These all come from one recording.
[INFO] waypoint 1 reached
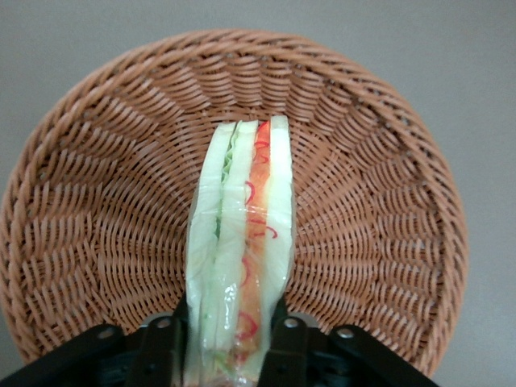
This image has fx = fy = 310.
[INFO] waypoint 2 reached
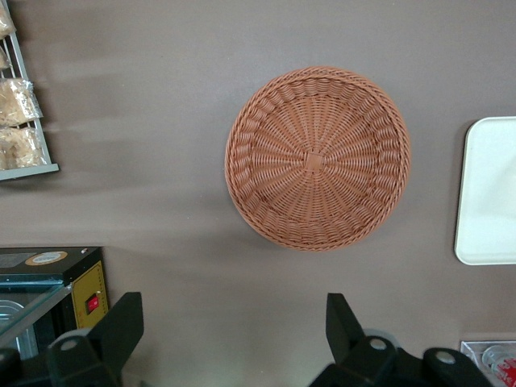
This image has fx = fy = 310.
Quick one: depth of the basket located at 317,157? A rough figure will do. 54 cm or so.
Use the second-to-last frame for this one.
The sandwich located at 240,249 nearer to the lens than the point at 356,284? yep
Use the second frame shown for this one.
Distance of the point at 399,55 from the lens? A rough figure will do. Depth: 51 cm.
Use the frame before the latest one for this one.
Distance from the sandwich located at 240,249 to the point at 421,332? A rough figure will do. Around 15 cm, point to point.
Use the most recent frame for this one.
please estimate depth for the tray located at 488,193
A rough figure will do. I'd say 55 cm.
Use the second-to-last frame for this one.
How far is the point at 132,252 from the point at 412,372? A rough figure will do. It's about 20 cm.
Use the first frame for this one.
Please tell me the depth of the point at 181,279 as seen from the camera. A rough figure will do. I'd say 24 cm.
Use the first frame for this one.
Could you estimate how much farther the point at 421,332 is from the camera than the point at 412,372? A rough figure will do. That's about 12 cm.
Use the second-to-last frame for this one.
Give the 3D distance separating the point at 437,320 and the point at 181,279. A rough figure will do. About 18 cm.
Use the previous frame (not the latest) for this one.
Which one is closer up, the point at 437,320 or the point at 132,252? The point at 437,320, by the look of it.
